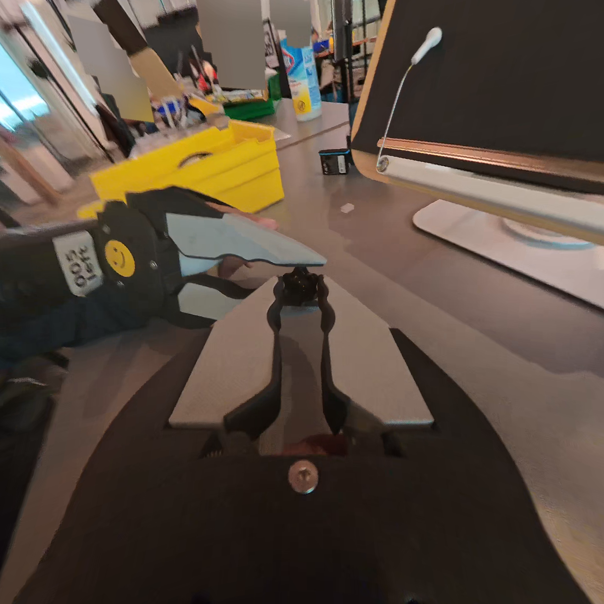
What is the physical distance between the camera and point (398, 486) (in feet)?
0.159

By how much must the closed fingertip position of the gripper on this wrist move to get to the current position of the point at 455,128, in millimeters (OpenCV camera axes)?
(113, -112, 32)

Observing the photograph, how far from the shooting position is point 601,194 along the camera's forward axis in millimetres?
132

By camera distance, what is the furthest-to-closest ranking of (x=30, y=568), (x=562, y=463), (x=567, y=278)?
1. (x=567, y=278)
2. (x=30, y=568)
3. (x=562, y=463)

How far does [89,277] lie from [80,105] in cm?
657.6

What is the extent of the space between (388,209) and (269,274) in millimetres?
186

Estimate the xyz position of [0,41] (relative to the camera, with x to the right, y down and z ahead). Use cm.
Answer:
(-457.2, -395.1, 384.6)

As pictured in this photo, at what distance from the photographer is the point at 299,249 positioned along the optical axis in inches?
5.70

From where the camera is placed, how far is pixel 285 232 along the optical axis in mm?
364

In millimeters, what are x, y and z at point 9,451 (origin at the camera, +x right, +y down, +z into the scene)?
(-457, 234, 396)

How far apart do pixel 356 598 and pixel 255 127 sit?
0.501 meters

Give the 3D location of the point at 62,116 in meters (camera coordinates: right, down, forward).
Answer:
(-4.278, -3.316, 4.531)

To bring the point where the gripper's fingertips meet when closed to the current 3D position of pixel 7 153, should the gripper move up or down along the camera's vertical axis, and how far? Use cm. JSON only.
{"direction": "up", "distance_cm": 196.3}

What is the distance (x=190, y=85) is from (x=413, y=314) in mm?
5906

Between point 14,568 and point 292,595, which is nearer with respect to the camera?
point 292,595

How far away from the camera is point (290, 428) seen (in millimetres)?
178

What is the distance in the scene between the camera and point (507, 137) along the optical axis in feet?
0.529

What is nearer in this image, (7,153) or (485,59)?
(485,59)

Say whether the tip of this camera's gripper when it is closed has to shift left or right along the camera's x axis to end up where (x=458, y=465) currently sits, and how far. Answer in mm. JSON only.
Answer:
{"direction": "right", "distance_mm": 35}

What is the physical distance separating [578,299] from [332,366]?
23.2cm

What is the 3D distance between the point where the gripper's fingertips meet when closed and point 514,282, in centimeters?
19.3

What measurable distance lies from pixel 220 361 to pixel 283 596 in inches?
2.15

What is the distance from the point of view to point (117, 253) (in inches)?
7.03

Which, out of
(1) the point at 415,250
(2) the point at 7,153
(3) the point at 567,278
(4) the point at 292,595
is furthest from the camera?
(2) the point at 7,153

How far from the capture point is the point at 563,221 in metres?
0.136

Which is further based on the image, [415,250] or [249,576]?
[415,250]

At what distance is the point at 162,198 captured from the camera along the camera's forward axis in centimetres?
15.4
